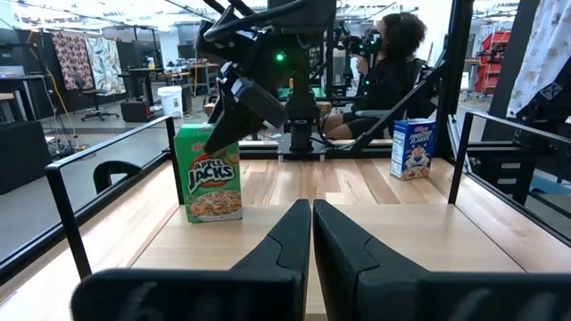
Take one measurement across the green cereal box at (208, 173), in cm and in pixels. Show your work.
Real span ≈ 13.5 cm
Opposite edges: (205, 124), (212, 220)
Apparent span = √((212 - 205)² + (220 - 124)²) = 96 px
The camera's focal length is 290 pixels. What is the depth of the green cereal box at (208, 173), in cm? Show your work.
Depth = focal length × real span / apparent span = 290 × 13.5 / 96 = 40.8 cm
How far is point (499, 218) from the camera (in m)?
0.47
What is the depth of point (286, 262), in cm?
6.0
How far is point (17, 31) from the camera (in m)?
3.46
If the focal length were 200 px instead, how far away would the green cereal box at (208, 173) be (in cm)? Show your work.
Depth = focal length × real span / apparent span = 200 × 13.5 / 96 = 28.1 cm
